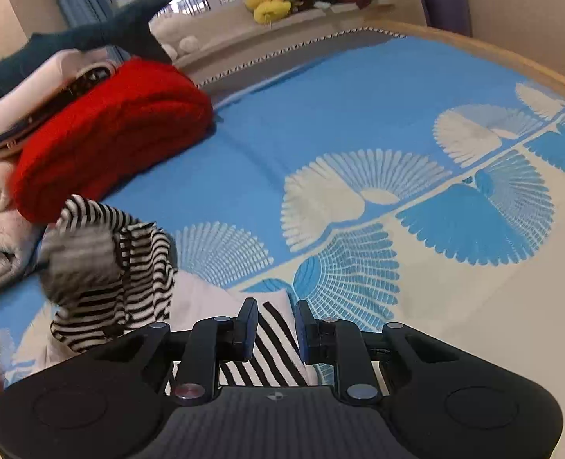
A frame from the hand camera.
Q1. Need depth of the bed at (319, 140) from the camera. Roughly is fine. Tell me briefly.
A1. Somewhere near 524 millimetres.

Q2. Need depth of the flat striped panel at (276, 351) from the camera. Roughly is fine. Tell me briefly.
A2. Somewhere near 278 millimetres.

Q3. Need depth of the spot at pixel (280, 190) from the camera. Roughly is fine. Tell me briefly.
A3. Somewhere near 458 millimetres.

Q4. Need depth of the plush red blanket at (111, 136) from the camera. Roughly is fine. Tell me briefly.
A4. Somewhere near 552 millimetres.

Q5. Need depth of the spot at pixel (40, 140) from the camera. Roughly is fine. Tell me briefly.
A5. Somewhere near 500 millimetres.

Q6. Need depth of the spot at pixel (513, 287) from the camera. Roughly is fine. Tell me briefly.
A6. Somewhere near 241 millimetres.

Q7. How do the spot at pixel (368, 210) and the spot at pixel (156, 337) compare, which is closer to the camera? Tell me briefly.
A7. Closer: the spot at pixel (156, 337)

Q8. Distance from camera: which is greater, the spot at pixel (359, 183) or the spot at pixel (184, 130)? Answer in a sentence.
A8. The more distant is the spot at pixel (184, 130).

